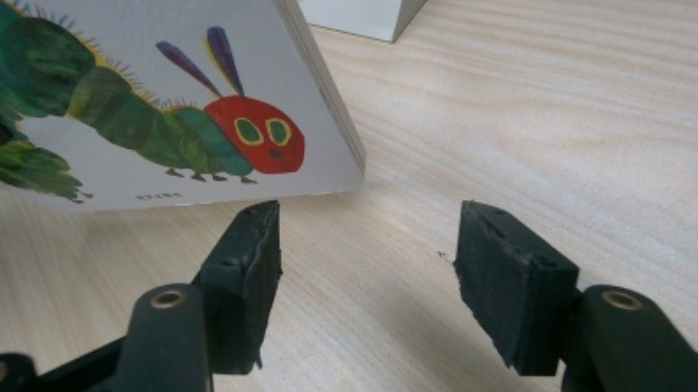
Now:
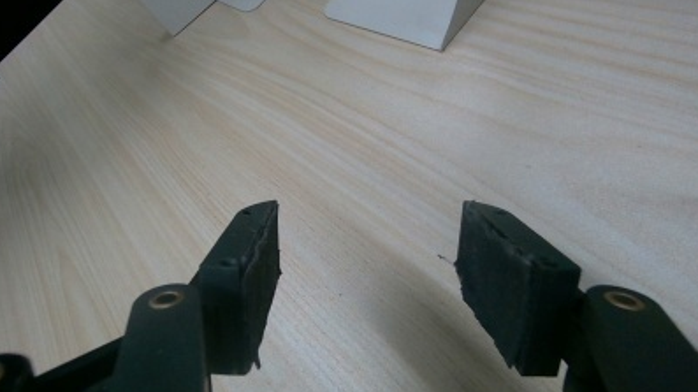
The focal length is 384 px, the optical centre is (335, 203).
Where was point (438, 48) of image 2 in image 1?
[390, 40]
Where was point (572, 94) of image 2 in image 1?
[497, 69]
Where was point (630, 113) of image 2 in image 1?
[541, 80]
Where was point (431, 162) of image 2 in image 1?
[387, 132]
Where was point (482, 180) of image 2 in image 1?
[429, 142]
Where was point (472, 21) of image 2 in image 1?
[417, 17]
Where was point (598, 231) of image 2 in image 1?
[520, 172]
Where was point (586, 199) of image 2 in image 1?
[510, 149]
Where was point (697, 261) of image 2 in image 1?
[590, 186]
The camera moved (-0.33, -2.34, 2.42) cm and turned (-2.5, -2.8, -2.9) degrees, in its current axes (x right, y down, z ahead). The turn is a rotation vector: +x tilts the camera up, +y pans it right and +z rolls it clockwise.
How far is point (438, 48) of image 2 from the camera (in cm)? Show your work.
In image 1: (390, 40)
Lens distortion: small
Corrected for the turn = (390, 40) rotated by (2.5, 2.8, 2.9) degrees = (419, 22)
Disparity in y = 22 - 48 = -26 px
Pixels from centre = 22 - 203 = -181 px
Depth = (focal length * move down - pixels from centre * move ahead) / disparity = (384 * (-2.34) - (-181) * 2.42) / (-26) = (-898.56 - (-438.02)) / (-26) = -460.54 / (-26) = 17.7 cm
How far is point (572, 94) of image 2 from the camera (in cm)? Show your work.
In image 1: (497, 69)
Lens distortion: small
Corrected for the turn = (497, 69) rotated by (2.5, 2.8, 2.9) degrees = (530, 56)
Disparity in x = 530 - 572 = -42 px
Pixels from centre = 530 - 335 = 195 px
Depth = (focal length * move right - pixels from centre * move ahead) / disparity = (384 * (-0.33) - 195 * 2.42) / (-42) = (-126.72 - 471.9) / (-42) = -598.62 / (-42) = 14.3 cm
